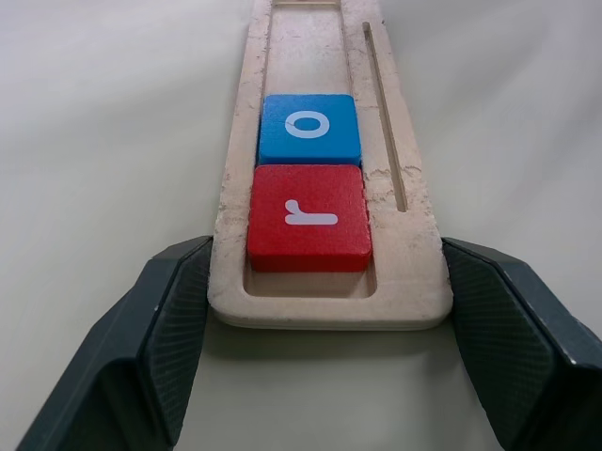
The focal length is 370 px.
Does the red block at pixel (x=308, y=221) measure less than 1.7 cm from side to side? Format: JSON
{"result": false}

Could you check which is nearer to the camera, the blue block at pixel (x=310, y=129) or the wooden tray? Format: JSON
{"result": "blue block"}

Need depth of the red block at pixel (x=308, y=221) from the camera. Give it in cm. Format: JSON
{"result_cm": 10.2}

